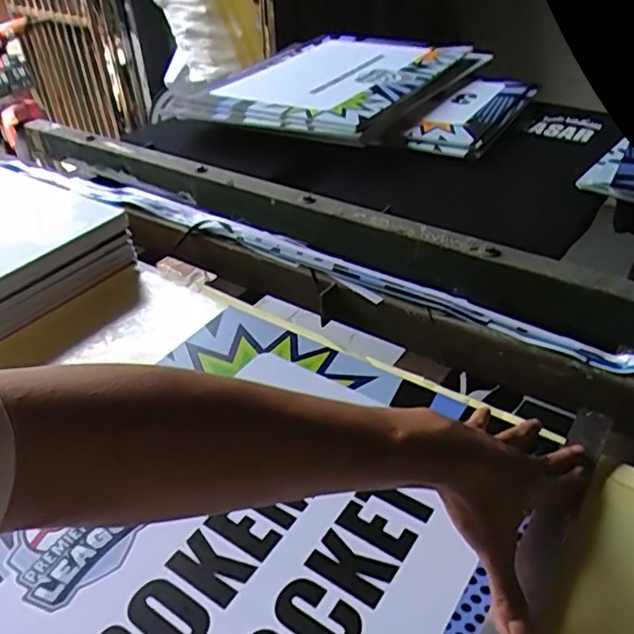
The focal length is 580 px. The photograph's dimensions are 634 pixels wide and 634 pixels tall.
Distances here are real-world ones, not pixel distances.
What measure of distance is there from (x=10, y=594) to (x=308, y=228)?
570mm

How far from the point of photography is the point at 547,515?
0.442 meters

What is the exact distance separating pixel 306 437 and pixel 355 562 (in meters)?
0.162

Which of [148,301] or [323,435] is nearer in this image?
[323,435]

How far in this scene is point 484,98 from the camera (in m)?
1.188

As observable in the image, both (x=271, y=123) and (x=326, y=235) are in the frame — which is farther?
(x=271, y=123)

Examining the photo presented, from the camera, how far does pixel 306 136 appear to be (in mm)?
1023

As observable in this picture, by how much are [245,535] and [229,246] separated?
40.2cm

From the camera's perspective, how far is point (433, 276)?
0.762 m

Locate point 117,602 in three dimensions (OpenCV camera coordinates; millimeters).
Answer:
(-141, 202, 412)

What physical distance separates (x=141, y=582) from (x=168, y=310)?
0.351 m

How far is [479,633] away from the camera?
15.22 inches

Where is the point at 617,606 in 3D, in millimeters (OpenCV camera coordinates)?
(206, 198, 399)

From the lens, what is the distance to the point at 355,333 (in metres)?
0.670

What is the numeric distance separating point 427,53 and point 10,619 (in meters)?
1.339

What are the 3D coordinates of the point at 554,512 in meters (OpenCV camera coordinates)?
(0.181, 0.149, 0.444)

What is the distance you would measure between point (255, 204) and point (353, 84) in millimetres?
483

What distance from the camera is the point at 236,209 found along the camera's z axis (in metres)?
0.895

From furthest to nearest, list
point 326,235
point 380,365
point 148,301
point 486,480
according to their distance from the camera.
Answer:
point 326,235, point 148,301, point 380,365, point 486,480

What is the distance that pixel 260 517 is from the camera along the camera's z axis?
0.462 metres

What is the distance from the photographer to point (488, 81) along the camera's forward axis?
124.8 cm

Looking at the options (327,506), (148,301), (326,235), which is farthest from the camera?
(326,235)

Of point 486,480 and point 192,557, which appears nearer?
point 486,480
